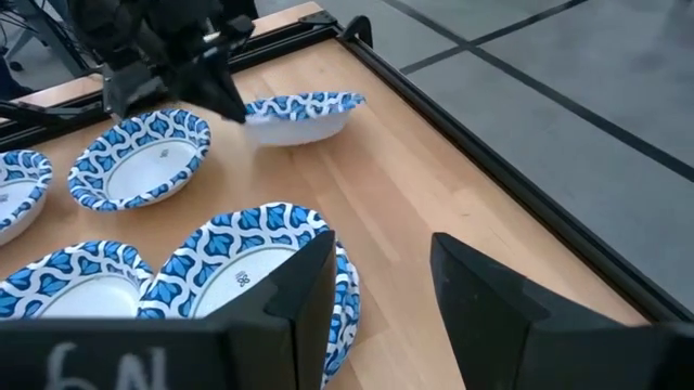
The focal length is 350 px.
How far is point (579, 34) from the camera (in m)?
2.288
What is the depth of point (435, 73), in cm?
216.4
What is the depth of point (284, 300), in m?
0.065
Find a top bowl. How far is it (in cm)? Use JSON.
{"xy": [138, 164], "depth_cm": 51.0}
